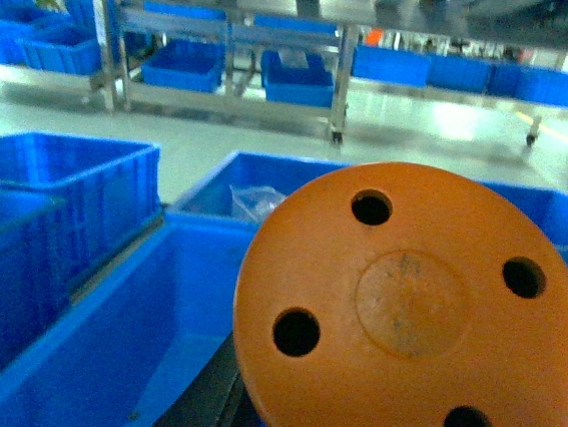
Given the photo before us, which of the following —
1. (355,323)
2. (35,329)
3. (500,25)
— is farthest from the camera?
(500,25)

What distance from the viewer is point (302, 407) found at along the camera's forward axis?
0.061 meters

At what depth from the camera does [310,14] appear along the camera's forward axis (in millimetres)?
770

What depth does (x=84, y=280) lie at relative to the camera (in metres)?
0.656

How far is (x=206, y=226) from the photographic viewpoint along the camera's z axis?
494 millimetres

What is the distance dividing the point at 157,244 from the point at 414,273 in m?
0.398

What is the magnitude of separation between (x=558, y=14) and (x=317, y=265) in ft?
2.816

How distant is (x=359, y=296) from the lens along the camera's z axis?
0.070 m

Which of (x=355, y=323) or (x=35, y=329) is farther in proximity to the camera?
(x=35, y=329)

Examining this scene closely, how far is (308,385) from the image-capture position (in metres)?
0.063

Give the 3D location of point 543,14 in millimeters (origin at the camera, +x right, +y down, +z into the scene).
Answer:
(478, -367, 734)

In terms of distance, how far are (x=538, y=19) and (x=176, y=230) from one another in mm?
757

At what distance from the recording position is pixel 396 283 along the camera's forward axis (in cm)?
7.0

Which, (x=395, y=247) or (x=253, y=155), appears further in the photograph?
(x=253, y=155)

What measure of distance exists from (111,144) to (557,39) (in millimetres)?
948

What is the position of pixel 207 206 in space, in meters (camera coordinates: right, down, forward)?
(-0.123, -0.010, 0.665)

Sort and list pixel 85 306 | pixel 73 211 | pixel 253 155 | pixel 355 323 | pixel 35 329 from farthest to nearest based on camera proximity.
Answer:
pixel 253 155 > pixel 73 211 > pixel 35 329 > pixel 85 306 > pixel 355 323

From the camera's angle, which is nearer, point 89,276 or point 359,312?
point 359,312

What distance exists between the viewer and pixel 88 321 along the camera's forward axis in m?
0.301

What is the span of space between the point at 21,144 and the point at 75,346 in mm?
834

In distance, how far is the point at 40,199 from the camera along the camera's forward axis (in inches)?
21.05

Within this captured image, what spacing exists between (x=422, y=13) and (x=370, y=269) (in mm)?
822

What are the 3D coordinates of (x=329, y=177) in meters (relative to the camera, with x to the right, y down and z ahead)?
(0.009, -0.007, 0.084)
